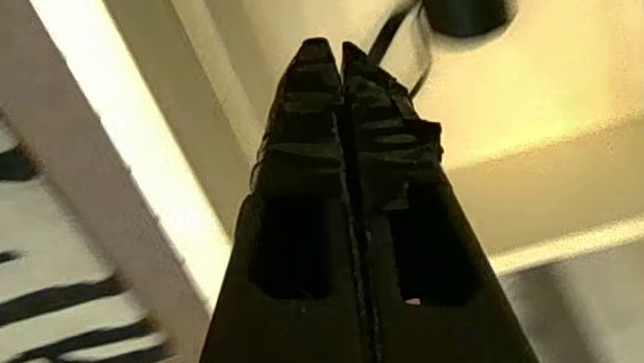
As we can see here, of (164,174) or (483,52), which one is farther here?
(483,52)

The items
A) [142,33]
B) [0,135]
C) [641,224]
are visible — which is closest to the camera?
[142,33]

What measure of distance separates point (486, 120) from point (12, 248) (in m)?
0.587

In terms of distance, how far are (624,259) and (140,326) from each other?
0.644 m

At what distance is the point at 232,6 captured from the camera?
0.313m

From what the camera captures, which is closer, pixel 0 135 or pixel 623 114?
pixel 623 114

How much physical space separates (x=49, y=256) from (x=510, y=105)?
58.6 cm

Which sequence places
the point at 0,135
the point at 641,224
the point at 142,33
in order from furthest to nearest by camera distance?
1. the point at 0,135
2. the point at 641,224
3. the point at 142,33

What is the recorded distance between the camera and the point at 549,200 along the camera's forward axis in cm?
36.0

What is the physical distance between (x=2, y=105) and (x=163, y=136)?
1.698 ft

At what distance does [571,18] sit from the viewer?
338mm

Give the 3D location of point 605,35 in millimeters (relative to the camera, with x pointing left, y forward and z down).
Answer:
(-132, 347, -69)

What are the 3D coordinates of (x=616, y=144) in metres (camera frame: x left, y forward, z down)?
(-0.146, 0.375, -0.020)

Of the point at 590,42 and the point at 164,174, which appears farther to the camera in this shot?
the point at 590,42

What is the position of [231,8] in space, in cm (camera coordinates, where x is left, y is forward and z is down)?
(4.0, 31.2, -7.6)

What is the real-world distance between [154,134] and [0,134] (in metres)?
0.536

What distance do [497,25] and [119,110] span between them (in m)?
0.163

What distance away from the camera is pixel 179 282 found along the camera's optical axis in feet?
2.752

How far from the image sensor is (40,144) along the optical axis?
2.285 ft

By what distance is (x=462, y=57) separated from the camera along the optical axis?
346mm

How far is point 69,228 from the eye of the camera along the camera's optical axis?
76.8cm

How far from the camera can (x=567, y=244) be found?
341 mm

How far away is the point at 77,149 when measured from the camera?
27.86 inches
